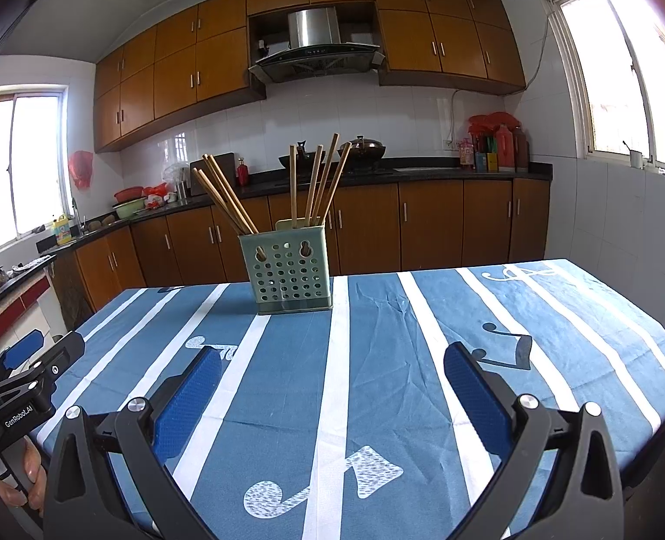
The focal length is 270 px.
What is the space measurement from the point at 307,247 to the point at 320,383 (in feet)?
0.67

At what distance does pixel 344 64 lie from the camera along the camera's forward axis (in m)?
1.50

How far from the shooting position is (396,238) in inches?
62.95

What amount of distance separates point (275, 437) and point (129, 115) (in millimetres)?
2494

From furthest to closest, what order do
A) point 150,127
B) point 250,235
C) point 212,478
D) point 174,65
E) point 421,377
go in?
point 150,127, point 174,65, point 250,235, point 421,377, point 212,478

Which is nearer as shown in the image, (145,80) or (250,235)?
(250,235)

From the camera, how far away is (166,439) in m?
0.06

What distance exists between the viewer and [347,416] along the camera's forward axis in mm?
245

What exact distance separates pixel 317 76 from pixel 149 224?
66.51 inches

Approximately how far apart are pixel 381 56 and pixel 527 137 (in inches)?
50.79

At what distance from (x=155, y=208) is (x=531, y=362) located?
2448mm

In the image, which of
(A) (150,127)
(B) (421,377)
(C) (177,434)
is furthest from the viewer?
(A) (150,127)

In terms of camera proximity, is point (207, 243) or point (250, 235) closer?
point (250, 235)

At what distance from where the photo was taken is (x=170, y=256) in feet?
5.54

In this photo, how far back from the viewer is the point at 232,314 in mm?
463

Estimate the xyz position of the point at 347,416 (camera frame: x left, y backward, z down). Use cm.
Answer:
(-1.5, -24.6, 15.0)

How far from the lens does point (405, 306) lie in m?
0.43

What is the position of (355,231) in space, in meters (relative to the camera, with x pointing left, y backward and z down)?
(-0.135, -1.590, -0.232)

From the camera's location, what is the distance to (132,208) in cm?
183.1

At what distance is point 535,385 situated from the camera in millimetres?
226

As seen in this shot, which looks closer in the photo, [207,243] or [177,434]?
[177,434]

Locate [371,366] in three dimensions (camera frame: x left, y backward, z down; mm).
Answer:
(-48, -313, 118)

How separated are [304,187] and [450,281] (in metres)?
1.18
